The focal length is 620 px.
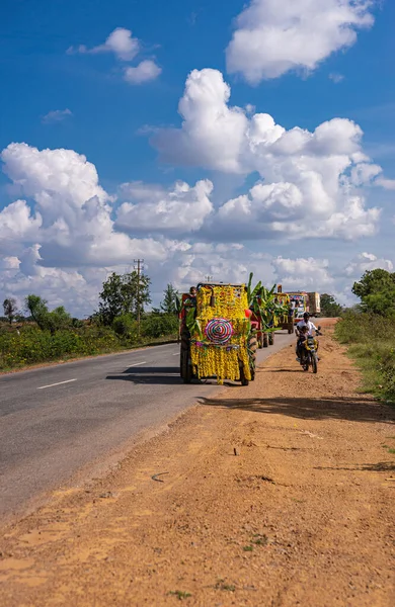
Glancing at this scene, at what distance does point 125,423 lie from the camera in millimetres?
10812

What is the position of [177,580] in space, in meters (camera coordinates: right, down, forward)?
(-0.13, 1.86, 4.16)

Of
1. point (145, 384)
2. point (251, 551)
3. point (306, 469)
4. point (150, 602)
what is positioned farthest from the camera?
point (145, 384)

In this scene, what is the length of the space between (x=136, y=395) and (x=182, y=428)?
4.62 m

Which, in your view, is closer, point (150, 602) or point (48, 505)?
point (150, 602)

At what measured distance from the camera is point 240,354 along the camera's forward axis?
16453 mm

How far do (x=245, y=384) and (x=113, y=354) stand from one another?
62.3 ft

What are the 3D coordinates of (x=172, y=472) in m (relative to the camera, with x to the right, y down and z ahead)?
(-0.29, 1.99, 7.26)

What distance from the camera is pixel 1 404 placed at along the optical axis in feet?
45.1

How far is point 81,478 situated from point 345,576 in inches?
143

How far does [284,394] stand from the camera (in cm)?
1497

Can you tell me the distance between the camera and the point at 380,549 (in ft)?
15.7

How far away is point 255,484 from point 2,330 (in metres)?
69.8

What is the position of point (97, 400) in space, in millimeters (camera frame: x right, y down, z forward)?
(-2247, 2179, 13961)

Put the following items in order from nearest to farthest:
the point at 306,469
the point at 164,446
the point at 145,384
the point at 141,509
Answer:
the point at 141,509 < the point at 306,469 < the point at 164,446 < the point at 145,384

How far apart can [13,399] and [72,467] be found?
24.9 feet

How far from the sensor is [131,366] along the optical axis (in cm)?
2344

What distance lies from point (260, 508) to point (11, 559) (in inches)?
91.0

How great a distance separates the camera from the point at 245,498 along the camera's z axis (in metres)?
6.12

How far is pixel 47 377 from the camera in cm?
2022

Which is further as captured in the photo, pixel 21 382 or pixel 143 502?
pixel 21 382

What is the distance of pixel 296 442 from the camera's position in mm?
9078

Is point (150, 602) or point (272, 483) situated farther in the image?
point (272, 483)
